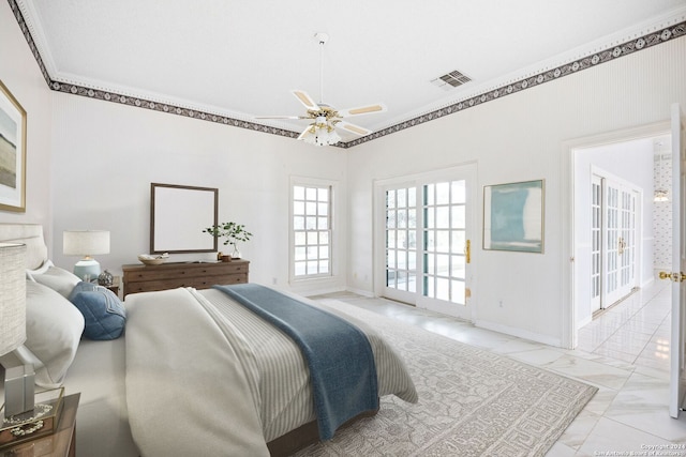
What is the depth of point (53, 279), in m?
1.975
